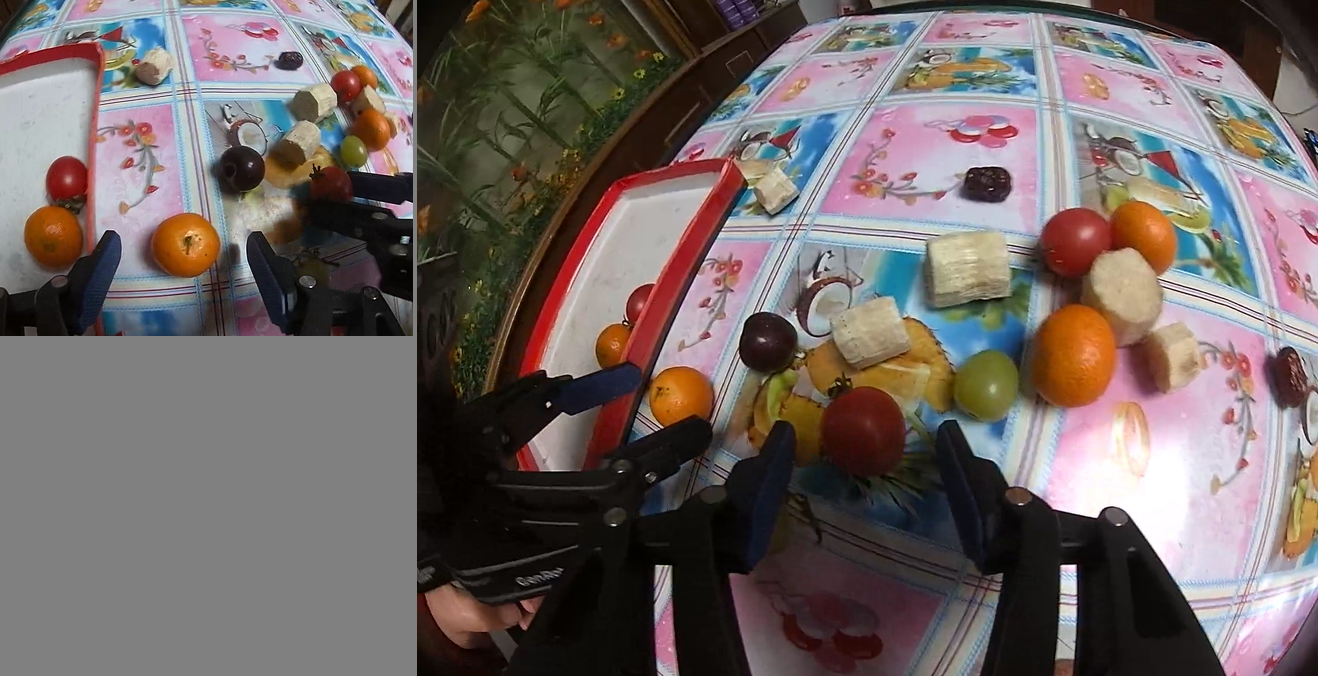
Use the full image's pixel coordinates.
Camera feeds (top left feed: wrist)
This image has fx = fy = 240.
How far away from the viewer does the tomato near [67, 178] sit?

4.4 in.

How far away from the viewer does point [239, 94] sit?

7.3 in.

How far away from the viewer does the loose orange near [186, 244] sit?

4.2 in.

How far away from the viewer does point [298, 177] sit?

6.3 in.

